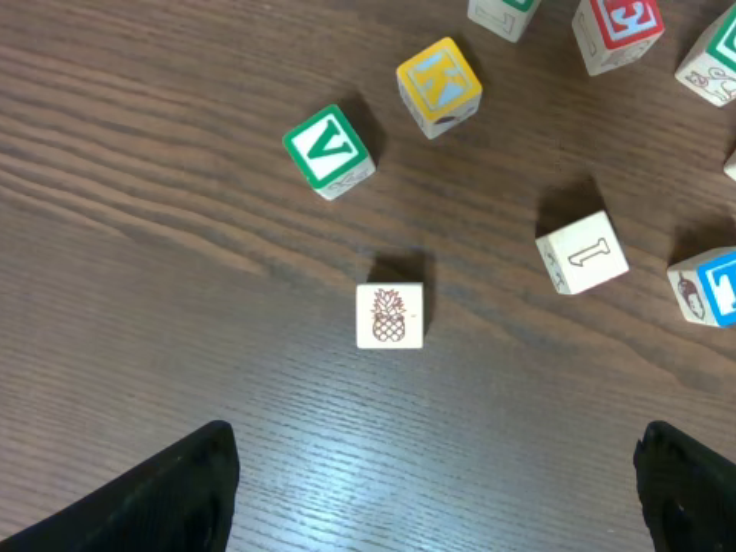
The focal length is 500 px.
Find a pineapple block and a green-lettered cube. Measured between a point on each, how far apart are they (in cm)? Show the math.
Pineapple block: pixel (390, 301), depth ≈ 22.8 cm
Green-lettered cube: pixel (328, 152), depth ≈ 22.8 cm
Gap in the image plane ≈ 7.4 cm
Depth gap = 22.8 - 22.8 = 0.0 cm
Total distance = sqrt(gap in the image plane^2 + depth gap^2) = sqrt(7.4^2 + 0.0^2) = 7.4 cm
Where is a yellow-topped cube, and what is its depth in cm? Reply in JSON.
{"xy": [440, 89], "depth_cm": 22.8}
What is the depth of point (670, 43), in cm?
26.0
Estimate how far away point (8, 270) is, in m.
0.26
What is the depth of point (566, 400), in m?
0.26
